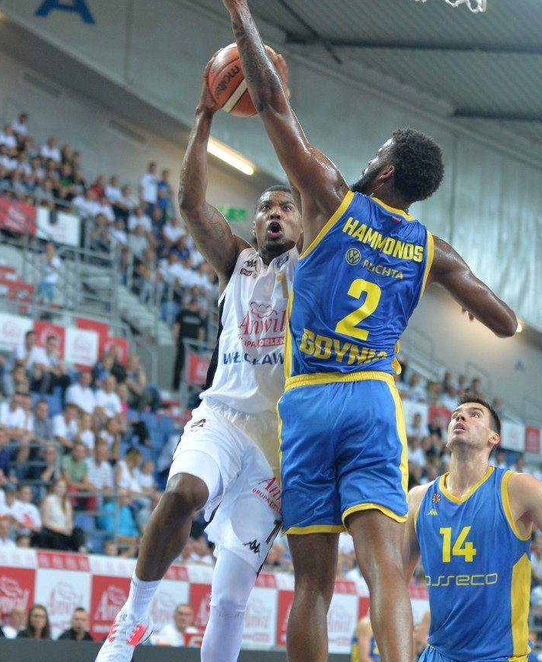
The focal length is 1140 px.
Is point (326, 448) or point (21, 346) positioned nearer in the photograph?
point (326, 448)

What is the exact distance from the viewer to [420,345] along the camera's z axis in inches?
1115

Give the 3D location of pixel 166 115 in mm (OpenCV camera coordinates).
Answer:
(-2211, -4575, 24289)

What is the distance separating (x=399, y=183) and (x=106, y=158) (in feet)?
67.3

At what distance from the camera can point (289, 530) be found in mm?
4849

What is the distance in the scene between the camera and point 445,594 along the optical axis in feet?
20.2

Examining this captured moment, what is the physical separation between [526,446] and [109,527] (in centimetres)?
1477

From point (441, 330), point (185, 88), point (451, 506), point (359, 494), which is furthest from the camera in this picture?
point (441, 330)

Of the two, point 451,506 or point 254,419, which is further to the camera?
point 451,506

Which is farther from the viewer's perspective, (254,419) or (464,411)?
(464,411)

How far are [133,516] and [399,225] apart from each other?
10452 mm

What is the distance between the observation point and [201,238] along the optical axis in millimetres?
5513

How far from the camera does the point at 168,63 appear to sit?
2441 centimetres

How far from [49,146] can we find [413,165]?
17.3 m

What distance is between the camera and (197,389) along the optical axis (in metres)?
19.7

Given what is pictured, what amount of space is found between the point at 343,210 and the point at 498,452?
20.2 metres

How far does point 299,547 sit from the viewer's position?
482 centimetres

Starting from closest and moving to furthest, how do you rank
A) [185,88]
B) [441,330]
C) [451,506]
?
[451,506], [185,88], [441,330]

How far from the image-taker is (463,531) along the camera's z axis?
626cm

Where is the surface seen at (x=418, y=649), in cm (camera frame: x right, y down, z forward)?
(151, 326, 1167)

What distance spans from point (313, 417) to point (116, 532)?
951 centimetres

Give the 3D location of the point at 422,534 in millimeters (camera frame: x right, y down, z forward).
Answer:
(859, 1151, 6452)

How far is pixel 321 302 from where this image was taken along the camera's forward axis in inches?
190
